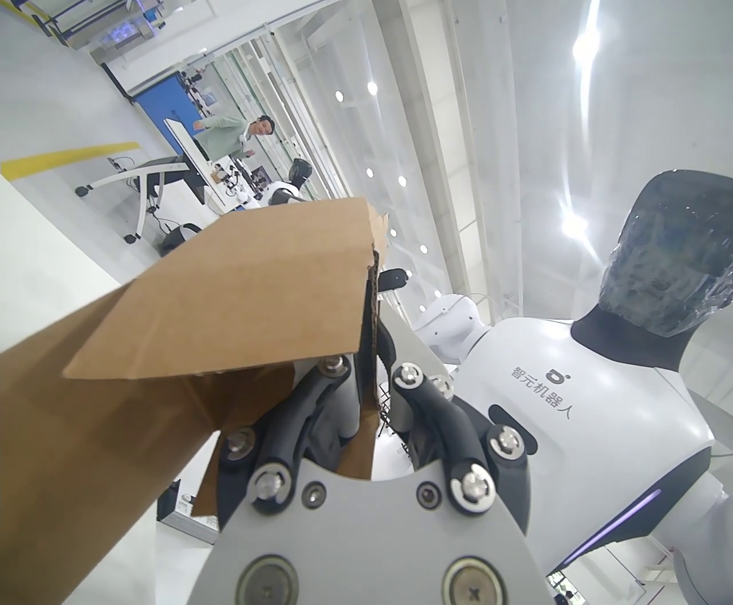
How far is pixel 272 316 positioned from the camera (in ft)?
0.295

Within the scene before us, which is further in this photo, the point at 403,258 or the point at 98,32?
the point at 403,258

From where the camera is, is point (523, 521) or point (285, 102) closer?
point (523, 521)

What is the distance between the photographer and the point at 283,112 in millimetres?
5377

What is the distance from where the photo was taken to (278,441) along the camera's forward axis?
0.072 metres

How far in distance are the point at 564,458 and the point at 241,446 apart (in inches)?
14.14

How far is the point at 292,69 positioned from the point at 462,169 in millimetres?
3800

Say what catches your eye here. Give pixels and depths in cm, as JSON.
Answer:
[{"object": "carton", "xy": [228, 298], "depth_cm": 9.9}]

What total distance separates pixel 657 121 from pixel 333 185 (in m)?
5.366

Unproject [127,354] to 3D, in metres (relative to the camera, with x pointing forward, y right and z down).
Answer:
(0.082, -0.078, 0.017)

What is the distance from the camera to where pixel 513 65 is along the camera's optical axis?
124.31 inches

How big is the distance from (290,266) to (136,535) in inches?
14.92

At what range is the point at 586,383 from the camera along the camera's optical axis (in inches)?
12.80

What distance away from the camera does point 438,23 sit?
353.1cm

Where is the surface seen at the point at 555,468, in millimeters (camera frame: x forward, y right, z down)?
(296, 204, 188)

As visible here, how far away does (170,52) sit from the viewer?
360.3 centimetres

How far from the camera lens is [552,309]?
16.609ft

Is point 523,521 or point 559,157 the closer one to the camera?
point 523,521
